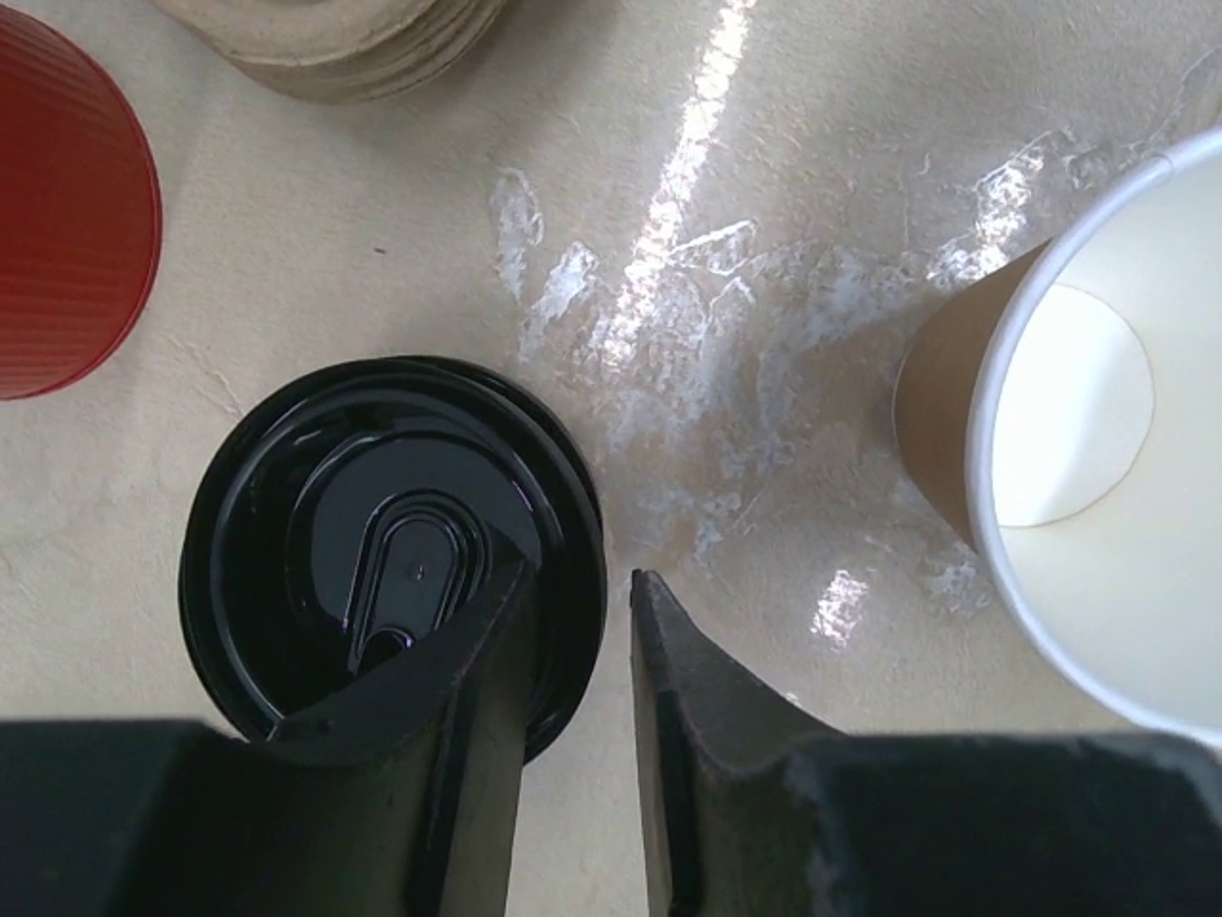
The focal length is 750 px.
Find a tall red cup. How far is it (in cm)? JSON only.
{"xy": [79, 176], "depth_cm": 17.5}
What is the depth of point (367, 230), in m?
0.198
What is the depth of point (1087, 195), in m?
0.182
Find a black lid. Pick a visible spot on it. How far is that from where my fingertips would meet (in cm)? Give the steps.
Where the fingertips would meet: pixel (582, 587), depth: about 14.8 cm
Black lid: pixel (354, 507), depth: about 16.1 cm
Forward = object depth - fingertip depth = 16.1 - 14.8 = 1.3 cm
Right of the fingertips: about -5.0 cm
Down from the fingertips: about -1.5 cm
Total distance = sqrt(forward^2 + right^2 + down^2) = sqrt(1.3^2 + (-5.0)^2 + (-1.5)^2) = 5.4 cm
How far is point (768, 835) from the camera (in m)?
0.044
